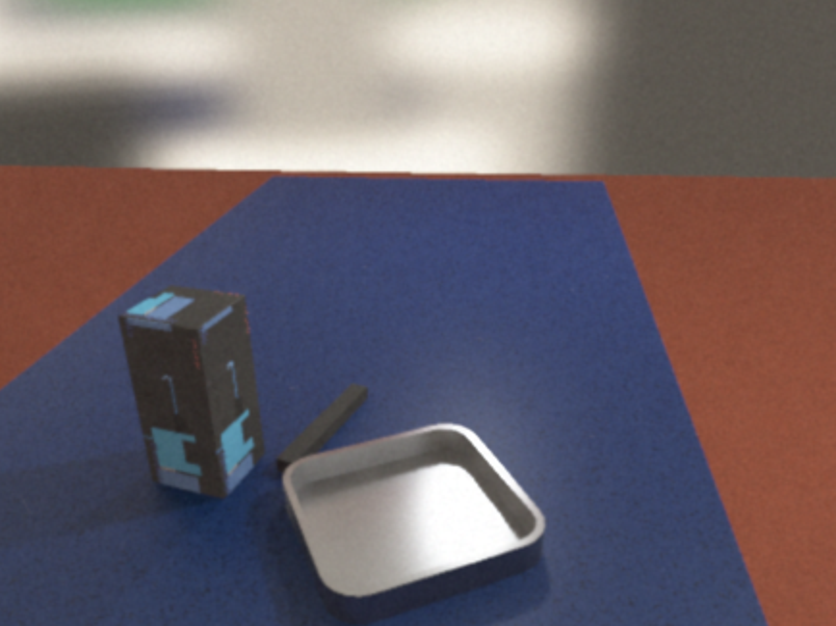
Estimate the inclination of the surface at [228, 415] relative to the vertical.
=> Around 0 deg.
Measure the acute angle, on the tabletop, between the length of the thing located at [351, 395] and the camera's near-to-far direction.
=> Around 24 deg.
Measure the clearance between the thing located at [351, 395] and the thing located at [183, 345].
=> Around 0.022 m.
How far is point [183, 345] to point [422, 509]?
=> Around 0.217 m.
